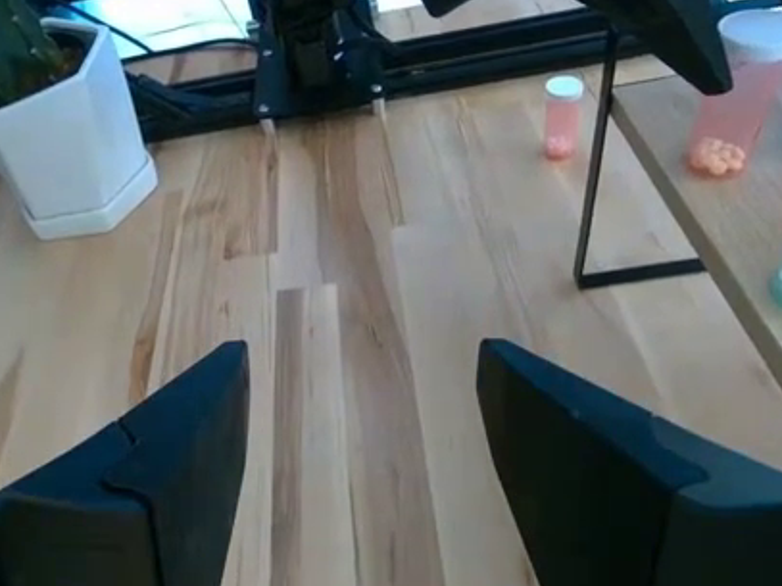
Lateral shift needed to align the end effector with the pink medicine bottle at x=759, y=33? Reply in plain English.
Lining my fingers up with the pink medicine bottle at x=759, y=33 takes a sideways move of 5.7 in to the right.

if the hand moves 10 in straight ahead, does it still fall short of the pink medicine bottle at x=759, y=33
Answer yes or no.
no

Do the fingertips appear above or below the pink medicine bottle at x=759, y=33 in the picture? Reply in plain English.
In the picture, the fingertips are below the pink medicine bottle at x=759, y=33.

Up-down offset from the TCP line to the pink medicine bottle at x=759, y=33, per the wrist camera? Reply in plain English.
In the end effector frame, the vertical misalignment between the approach axis and the pink medicine bottle at x=759, y=33 is 2.1 in up.

